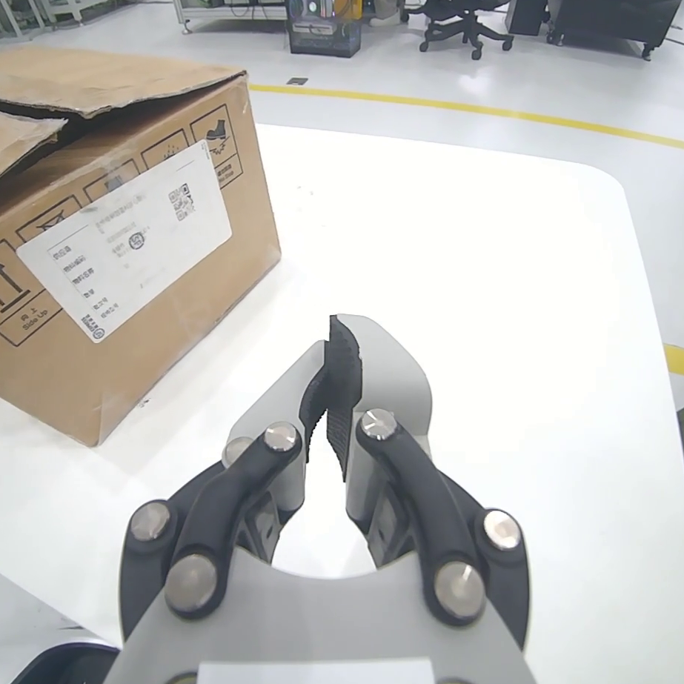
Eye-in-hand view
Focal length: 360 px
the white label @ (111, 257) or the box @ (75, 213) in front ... The box
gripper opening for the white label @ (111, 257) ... 7.2 centimetres
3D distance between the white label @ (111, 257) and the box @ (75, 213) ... 3.3 centimetres
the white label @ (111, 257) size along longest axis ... 12.7 centimetres
